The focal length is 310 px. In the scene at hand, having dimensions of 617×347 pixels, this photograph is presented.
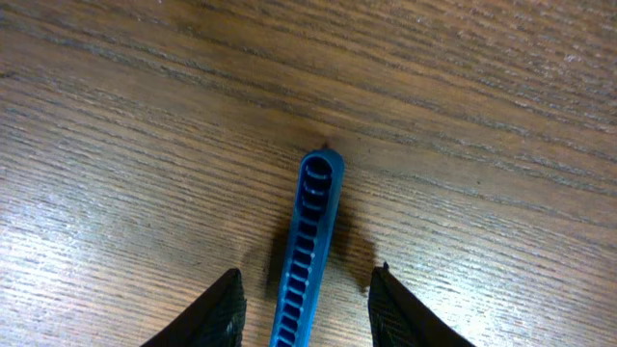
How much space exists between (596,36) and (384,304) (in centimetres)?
9.1

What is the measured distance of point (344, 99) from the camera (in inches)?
3.39

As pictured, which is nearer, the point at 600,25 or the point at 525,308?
the point at 600,25

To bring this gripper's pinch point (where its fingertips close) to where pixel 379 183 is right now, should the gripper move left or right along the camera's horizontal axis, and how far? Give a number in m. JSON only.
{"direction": "right", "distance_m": 0.022}

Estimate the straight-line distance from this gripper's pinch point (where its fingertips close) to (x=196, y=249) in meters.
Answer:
0.035

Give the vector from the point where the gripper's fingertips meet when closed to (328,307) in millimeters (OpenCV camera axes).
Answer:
(7, 10, 8)

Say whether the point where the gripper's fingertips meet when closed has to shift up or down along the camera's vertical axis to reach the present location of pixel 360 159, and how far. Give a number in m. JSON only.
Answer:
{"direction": "up", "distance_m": 0.038}

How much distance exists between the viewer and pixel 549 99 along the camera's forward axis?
88 millimetres

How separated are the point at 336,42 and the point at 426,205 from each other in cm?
5.4

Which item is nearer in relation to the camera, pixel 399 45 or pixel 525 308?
pixel 399 45

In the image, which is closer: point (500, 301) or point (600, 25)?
point (600, 25)

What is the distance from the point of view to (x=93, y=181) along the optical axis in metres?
0.090

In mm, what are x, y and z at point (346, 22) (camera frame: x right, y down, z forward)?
(10, -39, 81)

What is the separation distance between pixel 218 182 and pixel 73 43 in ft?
0.168

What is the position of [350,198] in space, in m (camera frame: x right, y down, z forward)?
(0.012, 0.007, 0.093)

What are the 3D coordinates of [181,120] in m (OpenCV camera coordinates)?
(-0.035, -0.015, 0.086)

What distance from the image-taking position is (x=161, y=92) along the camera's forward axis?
0.084 metres

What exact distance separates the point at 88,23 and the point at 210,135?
41mm

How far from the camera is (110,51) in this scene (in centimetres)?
8.1

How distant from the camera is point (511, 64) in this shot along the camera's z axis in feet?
0.279

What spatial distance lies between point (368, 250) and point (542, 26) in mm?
78

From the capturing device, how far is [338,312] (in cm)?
10.4

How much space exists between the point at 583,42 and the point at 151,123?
0.394 ft

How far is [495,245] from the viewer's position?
0.099 meters

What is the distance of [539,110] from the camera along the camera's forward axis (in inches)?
3.48
